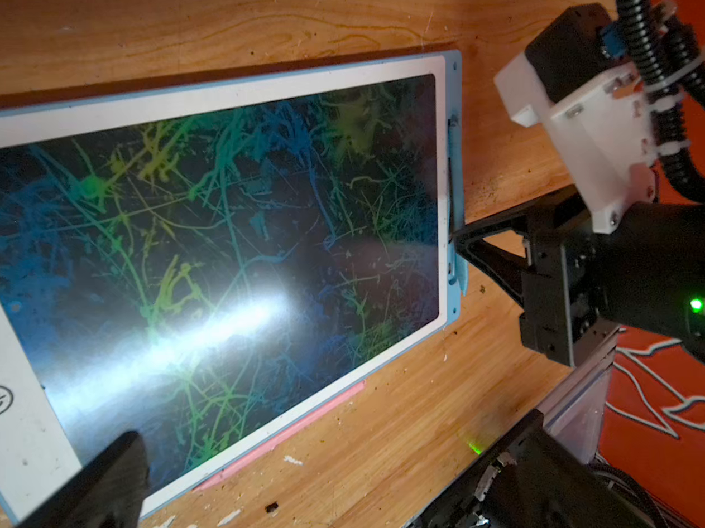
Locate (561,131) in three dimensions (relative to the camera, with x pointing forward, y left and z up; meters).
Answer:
(0.196, -0.107, 0.065)

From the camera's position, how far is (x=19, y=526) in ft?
0.22

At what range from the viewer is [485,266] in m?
0.29

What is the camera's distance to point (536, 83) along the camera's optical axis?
0.647 feet

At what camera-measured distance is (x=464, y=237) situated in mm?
279

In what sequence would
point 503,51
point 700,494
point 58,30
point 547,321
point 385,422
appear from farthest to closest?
1. point 700,494
2. point 385,422
3. point 503,51
4. point 547,321
5. point 58,30

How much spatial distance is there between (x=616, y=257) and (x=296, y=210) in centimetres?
16.5

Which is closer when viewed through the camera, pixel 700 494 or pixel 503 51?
pixel 503 51

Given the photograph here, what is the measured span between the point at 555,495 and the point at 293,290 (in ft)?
0.50

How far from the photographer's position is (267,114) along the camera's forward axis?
172mm

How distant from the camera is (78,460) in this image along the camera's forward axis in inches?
6.62

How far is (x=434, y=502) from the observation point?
1.304 ft

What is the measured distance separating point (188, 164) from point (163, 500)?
6.53 inches

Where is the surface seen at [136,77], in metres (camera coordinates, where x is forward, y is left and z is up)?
(0.140, 0.086, 0.069)

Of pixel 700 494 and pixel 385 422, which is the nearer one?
pixel 385 422

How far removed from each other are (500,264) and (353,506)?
0.21 metres

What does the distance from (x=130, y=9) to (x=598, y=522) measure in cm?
19.4

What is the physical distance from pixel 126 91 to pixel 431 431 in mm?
333

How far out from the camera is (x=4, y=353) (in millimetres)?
139

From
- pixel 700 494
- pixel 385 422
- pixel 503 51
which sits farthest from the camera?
pixel 700 494

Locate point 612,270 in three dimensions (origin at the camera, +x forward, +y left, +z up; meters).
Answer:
(0.203, -0.133, -0.003)

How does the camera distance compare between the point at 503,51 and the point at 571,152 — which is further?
the point at 503,51

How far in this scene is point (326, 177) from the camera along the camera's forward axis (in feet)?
0.66
